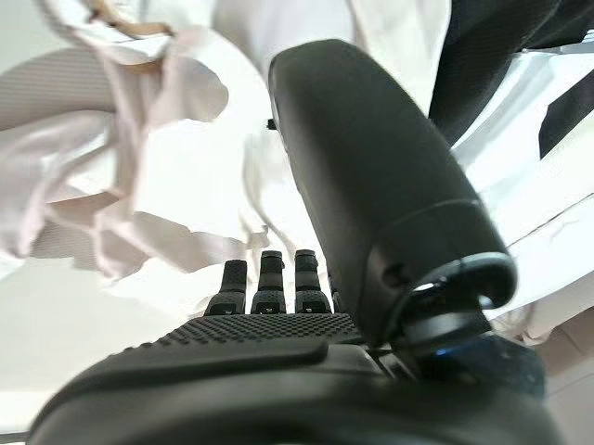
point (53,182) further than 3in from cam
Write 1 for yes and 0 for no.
1
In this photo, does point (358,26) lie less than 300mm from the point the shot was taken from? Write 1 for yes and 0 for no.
1
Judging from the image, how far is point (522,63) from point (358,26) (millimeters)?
128mm
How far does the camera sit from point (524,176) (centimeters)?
25cm
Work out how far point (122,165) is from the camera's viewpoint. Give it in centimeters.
18cm
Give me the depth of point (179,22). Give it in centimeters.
14cm
